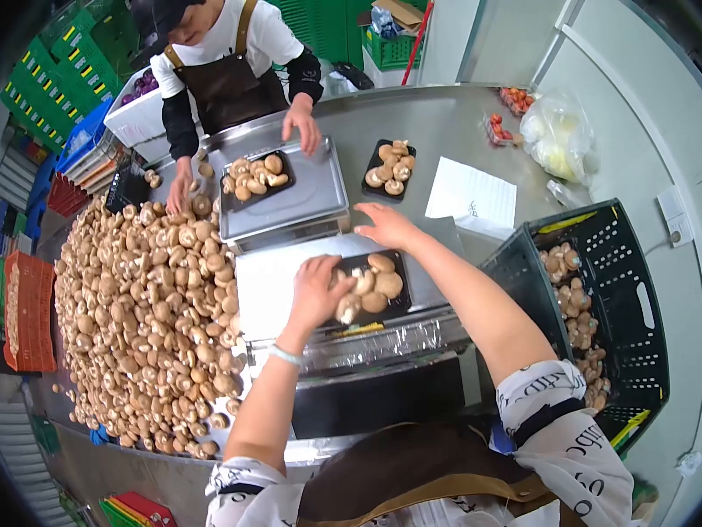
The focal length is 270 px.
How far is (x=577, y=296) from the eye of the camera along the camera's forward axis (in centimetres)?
50.7

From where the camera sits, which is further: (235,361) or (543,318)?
(235,361)

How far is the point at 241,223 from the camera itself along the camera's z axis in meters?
0.595

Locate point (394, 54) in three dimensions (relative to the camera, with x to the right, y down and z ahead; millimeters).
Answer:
(178, -927, 923)

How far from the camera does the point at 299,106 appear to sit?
1.805ft

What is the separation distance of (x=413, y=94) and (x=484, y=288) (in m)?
0.749

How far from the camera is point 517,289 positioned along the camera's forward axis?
0.472 meters

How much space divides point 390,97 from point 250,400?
0.922m

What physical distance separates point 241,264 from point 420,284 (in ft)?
1.174

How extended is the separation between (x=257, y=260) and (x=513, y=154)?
32.38 inches

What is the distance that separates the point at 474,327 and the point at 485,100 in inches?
33.32

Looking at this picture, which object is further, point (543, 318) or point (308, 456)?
point (308, 456)

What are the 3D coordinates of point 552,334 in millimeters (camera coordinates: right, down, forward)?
(352, 126, 365)

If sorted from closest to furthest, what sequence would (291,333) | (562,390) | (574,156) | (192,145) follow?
(562,390)
(291,333)
(574,156)
(192,145)

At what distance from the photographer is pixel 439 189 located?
700 millimetres

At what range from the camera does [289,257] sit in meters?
0.519

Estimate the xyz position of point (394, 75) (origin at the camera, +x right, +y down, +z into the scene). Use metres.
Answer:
(0.193, -0.876, 1.025)

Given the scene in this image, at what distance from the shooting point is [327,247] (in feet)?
1.718

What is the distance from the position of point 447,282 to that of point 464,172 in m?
0.483

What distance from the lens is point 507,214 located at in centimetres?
65.6

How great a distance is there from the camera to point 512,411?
231mm

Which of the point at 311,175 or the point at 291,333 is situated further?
the point at 311,175

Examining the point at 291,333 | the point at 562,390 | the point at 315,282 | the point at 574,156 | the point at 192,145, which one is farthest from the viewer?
the point at 192,145
